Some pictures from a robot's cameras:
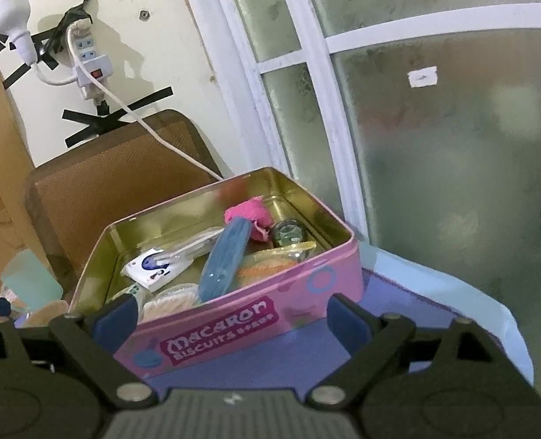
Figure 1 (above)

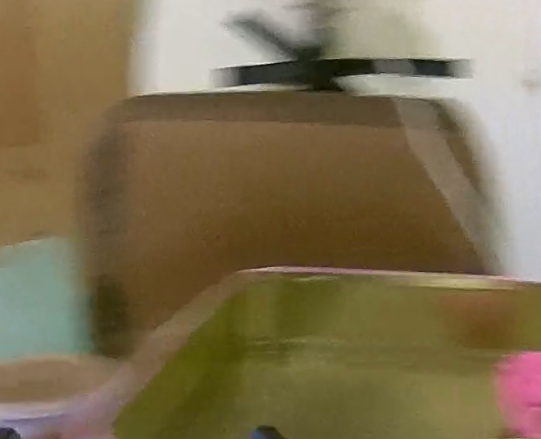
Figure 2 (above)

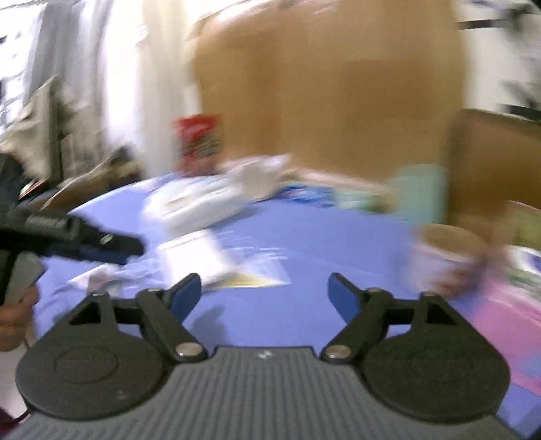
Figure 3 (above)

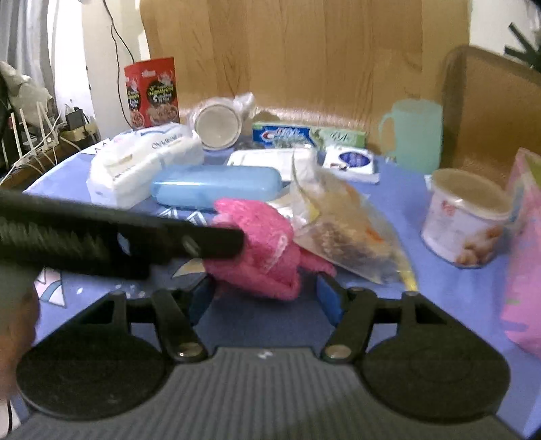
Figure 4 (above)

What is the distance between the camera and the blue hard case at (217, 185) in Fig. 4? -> 22.3 cm
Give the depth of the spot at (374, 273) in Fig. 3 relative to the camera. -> 26.1 cm
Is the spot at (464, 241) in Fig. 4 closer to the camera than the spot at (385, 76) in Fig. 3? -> yes
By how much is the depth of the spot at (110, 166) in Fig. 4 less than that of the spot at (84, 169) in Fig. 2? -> 23.6 cm
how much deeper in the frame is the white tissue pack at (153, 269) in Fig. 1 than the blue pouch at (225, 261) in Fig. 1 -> 8.5 cm
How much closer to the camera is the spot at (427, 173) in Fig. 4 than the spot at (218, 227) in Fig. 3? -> 11.7 cm
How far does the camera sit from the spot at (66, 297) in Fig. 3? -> 22.6 cm
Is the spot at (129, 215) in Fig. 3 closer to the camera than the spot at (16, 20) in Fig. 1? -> no
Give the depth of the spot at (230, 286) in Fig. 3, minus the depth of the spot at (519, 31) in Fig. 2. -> -22.3 cm
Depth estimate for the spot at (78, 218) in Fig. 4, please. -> 7.1 cm
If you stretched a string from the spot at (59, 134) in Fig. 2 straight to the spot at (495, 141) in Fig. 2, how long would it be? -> 35.3 cm
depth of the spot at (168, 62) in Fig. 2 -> 47.2 cm
